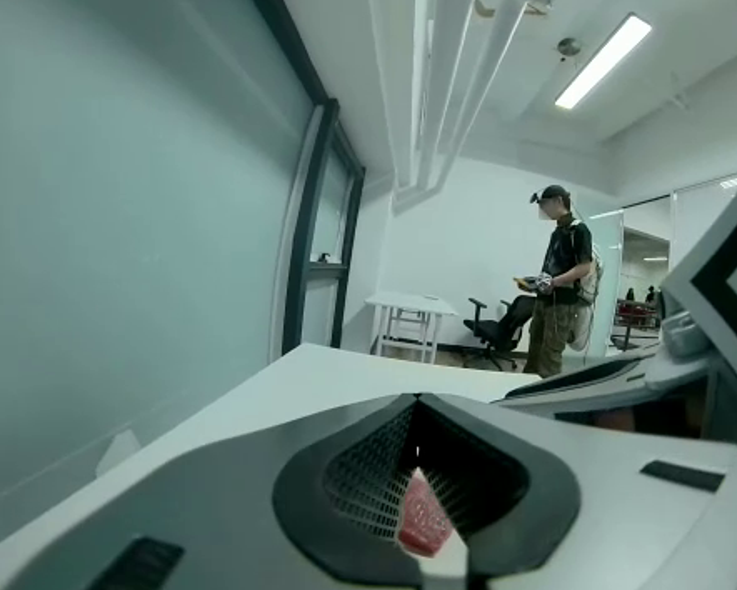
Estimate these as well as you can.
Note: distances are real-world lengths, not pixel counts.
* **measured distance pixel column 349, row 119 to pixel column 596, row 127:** 3.59m
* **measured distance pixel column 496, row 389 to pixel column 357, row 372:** 0.30m
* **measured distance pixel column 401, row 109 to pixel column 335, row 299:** 1.57m
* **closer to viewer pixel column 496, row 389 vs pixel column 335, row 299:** pixel column 496, row 389
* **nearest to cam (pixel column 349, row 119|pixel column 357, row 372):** pixel column 357, row 372
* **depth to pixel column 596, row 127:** 2.14m
